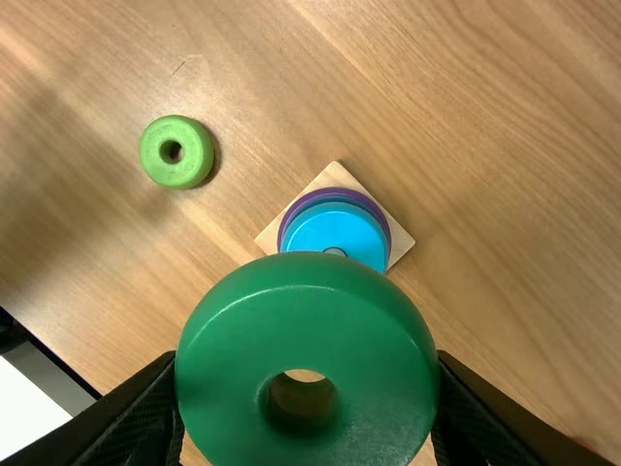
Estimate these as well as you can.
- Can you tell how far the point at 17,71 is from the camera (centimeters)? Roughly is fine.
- 28cm.
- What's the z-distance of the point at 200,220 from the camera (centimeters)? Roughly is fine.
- 30cm.
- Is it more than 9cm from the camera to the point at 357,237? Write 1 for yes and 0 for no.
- 1
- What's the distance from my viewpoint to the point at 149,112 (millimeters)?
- 284mm.
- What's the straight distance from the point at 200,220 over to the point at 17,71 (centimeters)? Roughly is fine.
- 18cm.
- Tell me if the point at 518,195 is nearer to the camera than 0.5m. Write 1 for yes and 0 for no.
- 1
